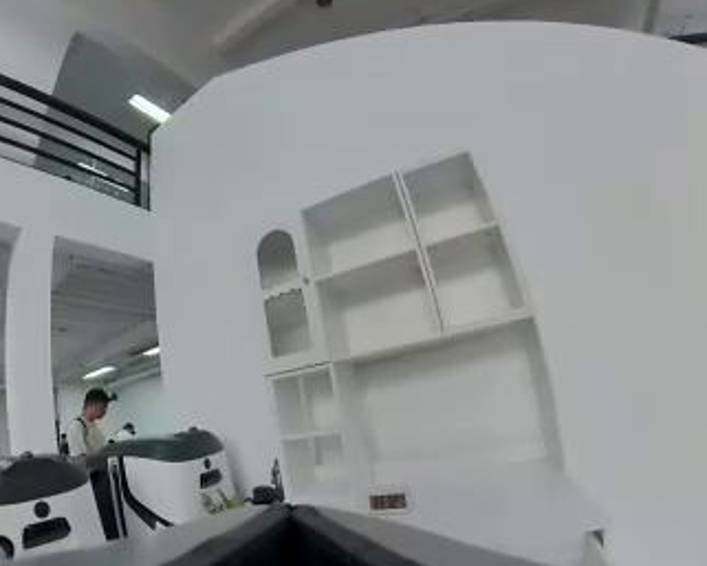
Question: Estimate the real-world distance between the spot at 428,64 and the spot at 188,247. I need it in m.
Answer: They're about 1.79 m apart.

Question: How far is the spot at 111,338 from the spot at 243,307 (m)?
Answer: Just about 3.78 m.

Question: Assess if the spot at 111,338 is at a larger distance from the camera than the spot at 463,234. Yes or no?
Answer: yes

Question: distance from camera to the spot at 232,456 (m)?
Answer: The camera is 1.56 m from the spot at 232,456.

